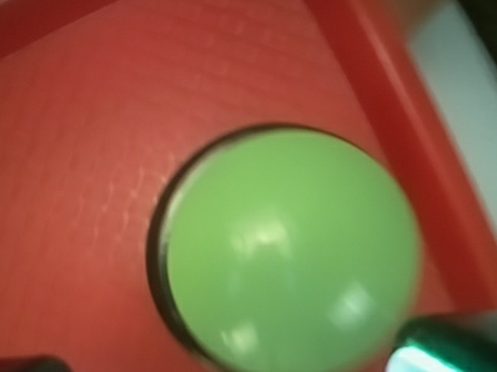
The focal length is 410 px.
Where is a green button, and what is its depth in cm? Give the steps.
Position in the image: (287, 254)
Edges: (206, 361), (361, 150)
Span in the image = sqrt((361 - 206)^2 + (361 - 150)^2) = 262 px
Real span ≈ 7.4 cm
Distance = focal length * real span / span in the image = 410 * 7.4 / 262 = 11.6 cm
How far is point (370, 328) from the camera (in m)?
0.115
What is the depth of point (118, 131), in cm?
14.2
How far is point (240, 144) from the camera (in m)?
0.114
